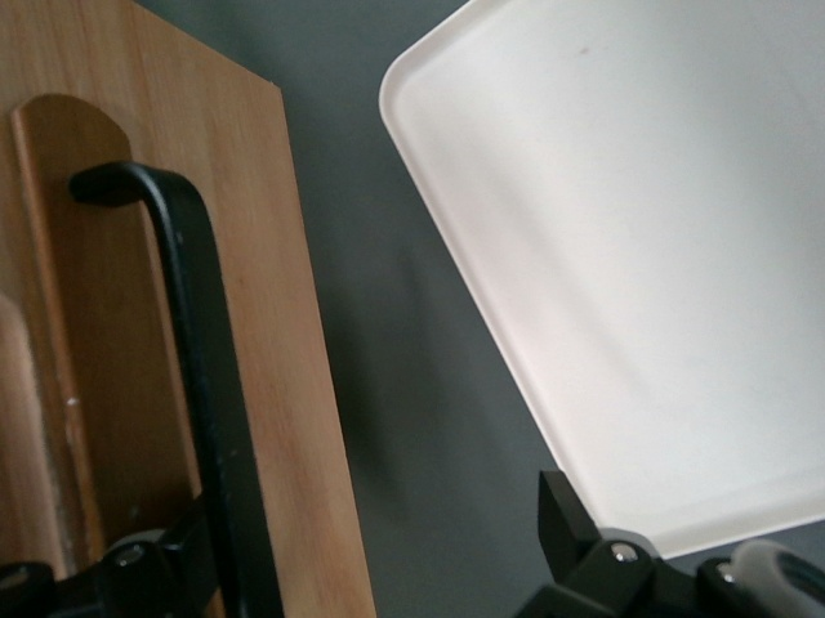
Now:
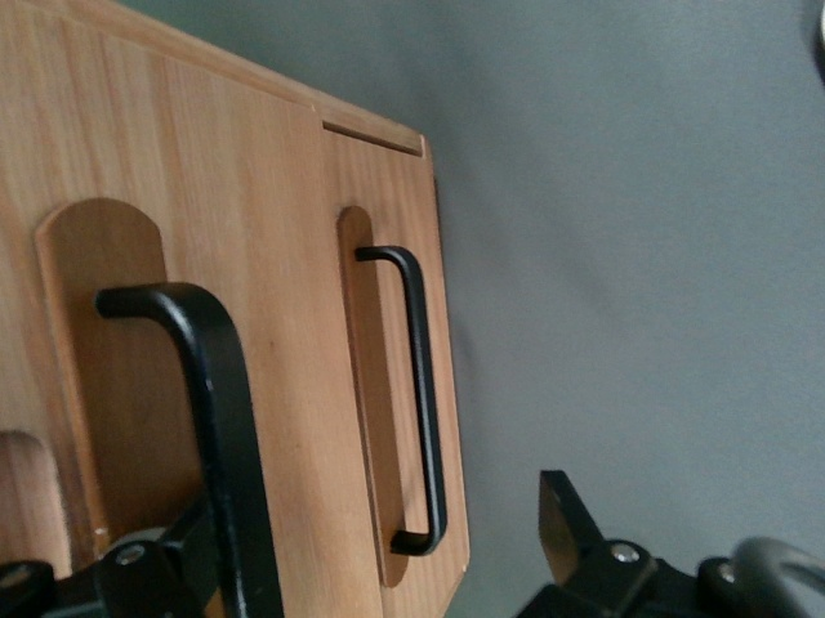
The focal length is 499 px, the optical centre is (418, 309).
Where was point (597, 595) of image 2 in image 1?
on the gripper
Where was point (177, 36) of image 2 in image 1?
out of view
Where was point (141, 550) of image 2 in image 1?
on the gripper
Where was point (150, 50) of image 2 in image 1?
out of view
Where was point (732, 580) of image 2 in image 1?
on the gripper
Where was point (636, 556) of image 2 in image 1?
on the gripper
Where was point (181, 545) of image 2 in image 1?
on the gripper
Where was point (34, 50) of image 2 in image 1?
out of view
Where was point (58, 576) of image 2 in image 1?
on the gripper
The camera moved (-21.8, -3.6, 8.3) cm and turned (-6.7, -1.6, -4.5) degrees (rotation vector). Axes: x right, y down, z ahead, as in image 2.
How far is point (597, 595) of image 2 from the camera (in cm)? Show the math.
Same point in image 1: it moves with the camera, so can't triangulate
Estimated depth: about 7.9 cm
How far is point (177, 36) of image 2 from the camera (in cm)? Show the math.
Same point in image 1: out of view, so can't triangulate
Estimated depth: about 15.9 cm
